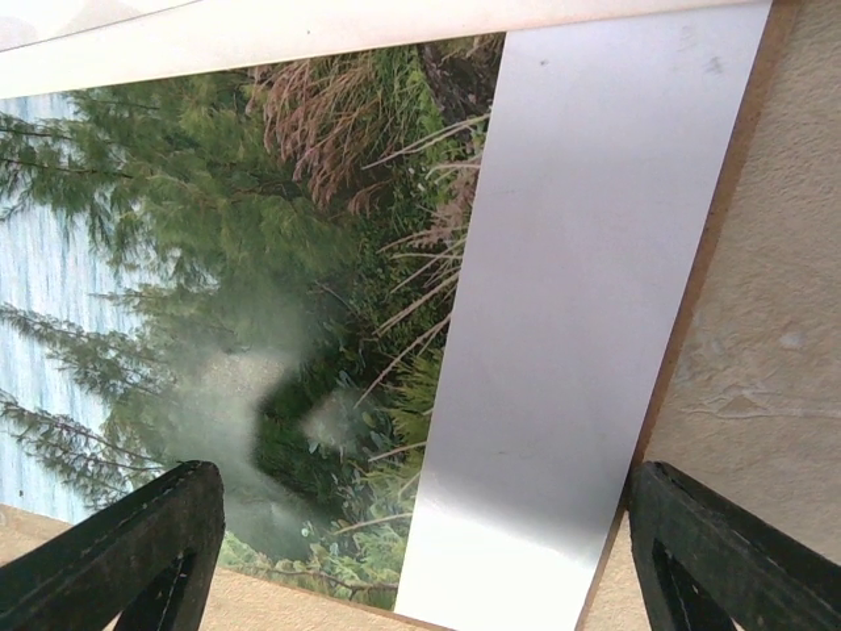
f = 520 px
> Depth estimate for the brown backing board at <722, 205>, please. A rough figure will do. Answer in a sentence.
That's 3 in.
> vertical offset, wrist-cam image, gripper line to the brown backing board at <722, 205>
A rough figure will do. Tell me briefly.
Roughly 2 in up.
